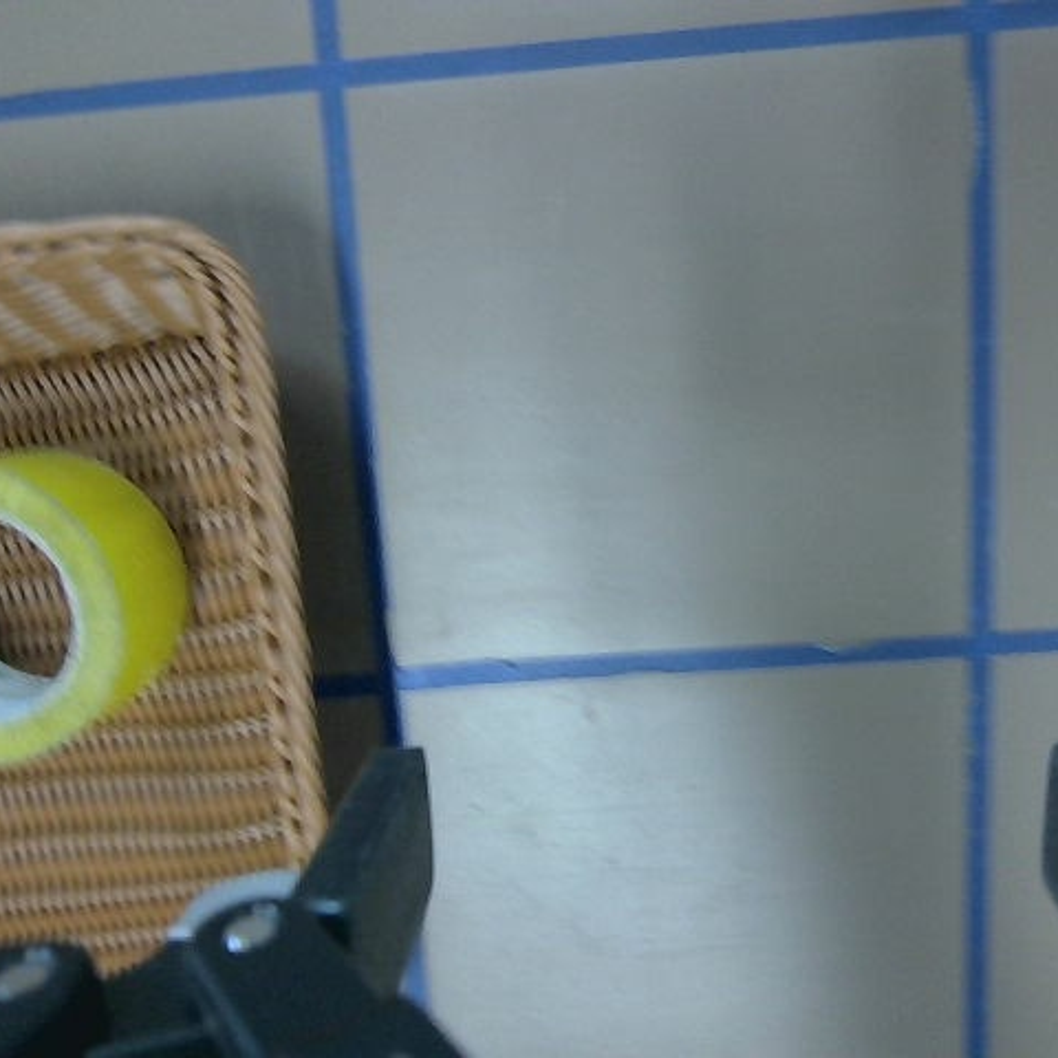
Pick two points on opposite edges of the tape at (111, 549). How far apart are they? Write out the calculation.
Physical size ≈ 10.4 cm
Edges: (63, 452), (63, 739)
Size in the image = 739 − 452 = 287 px
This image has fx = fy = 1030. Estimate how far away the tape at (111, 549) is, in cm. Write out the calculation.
Distance = focal length × physical size ÷ size in the image = 1030 × 10.4 ÷ 287 = 37.3 cm
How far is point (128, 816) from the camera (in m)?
0.424
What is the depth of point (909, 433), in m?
0.399
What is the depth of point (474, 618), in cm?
41.6
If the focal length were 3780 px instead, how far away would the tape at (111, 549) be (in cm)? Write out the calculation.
Distance = focal length × physical size ÷ size in the image = 3780 × 10.4 ÷ 287 = 137.0 cm
